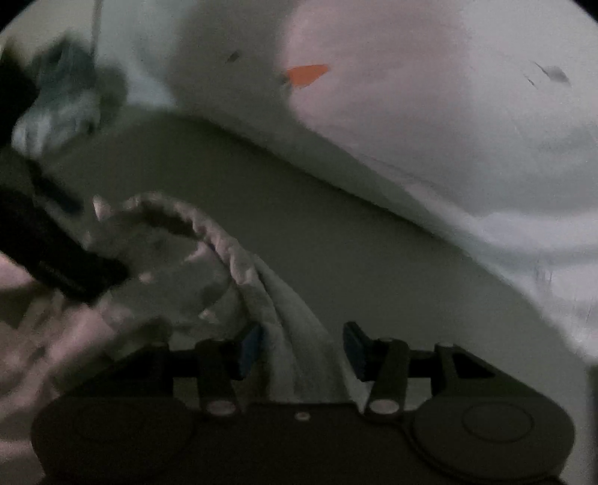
Operator: If you measured from the camera, would the garment seen at column 239, row 261 or pixel column 502, row 144 be closer? Reply in plain English.
Robot: The garment seen at column 239, row 261, it seems.
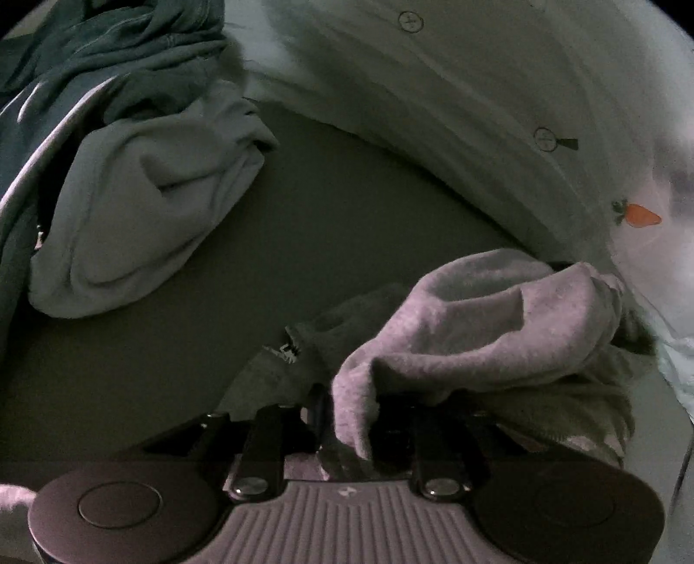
Operator: If you measured from the camera, would pixel column 455, row 489 or the pale crumpled garment seen at column 143, row 208 be closer? Reply in plain English.
Robot: Pixel column 455, row 489, it seems.
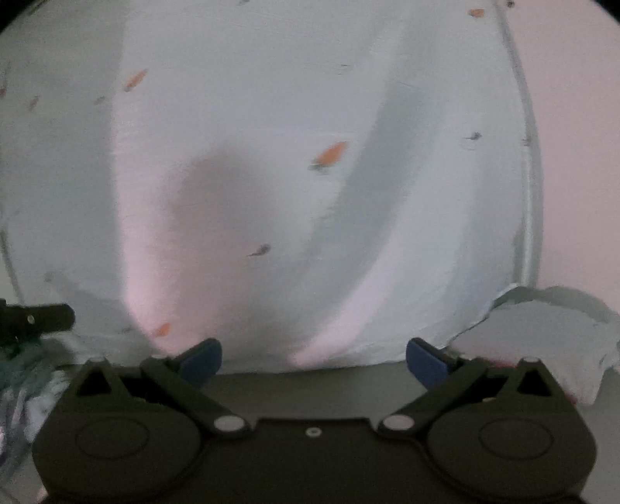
Operator: If you measured from the camera, would pixel column 288, row 471 or pixel column 517, row 122 be closer? Reply in plain English.
Robot: Pixel column 288, row 471, it seems.
